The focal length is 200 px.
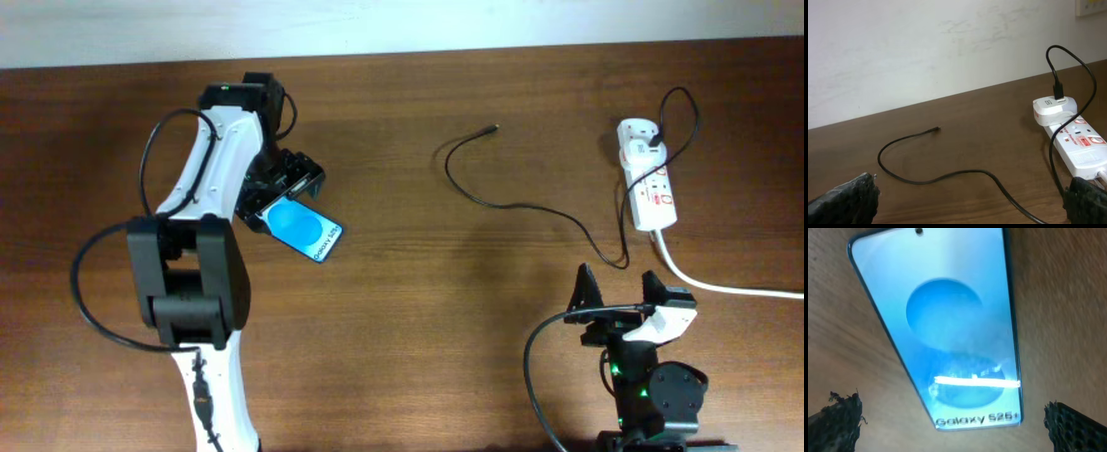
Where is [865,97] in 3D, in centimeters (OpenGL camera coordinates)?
(-28.2, 4.5, -64.7)

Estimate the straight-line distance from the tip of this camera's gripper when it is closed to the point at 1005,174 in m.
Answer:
0.236

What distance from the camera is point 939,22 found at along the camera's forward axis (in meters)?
0.537

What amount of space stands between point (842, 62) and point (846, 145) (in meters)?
0.237

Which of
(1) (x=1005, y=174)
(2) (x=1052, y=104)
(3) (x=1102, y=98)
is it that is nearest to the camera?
(1) (x=1005, y=174)

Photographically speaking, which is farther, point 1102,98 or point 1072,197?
point 1102,98

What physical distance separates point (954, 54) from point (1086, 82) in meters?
0.358

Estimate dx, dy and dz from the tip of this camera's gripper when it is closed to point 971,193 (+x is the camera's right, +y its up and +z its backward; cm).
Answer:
(1.4, -8.6, -20.5)

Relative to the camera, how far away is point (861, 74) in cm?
61.1

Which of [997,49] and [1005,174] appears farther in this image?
[997,49]

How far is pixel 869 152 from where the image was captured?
48.1cm

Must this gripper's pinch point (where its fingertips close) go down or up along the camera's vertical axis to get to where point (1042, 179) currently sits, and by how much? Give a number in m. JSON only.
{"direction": "down", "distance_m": 0.064}

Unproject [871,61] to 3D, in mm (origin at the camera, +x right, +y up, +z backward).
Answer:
(-244, 143, -593)

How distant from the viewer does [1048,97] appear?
0.354 meters

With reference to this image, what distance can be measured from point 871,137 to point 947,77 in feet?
0.871

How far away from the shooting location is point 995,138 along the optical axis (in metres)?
0.394

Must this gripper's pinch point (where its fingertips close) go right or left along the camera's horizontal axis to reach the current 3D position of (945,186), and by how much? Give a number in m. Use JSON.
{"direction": "left", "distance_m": 0.026}

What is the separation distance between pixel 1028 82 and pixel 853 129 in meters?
0.529

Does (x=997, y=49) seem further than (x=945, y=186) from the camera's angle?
Yes

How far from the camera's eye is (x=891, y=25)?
544mm

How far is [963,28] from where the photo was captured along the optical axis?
0.541m

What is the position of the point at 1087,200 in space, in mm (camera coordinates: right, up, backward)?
(51, -35, -75)

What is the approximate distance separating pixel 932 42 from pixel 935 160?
13.18 inches

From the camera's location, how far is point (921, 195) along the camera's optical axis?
0.324m

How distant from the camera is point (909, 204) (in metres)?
0.315

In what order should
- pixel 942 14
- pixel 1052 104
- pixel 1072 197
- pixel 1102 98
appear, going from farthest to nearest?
pixel 942 14, pixel 1102 98, pixel 1052 104, pixel 1072 197

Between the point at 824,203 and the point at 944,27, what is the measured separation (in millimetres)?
538
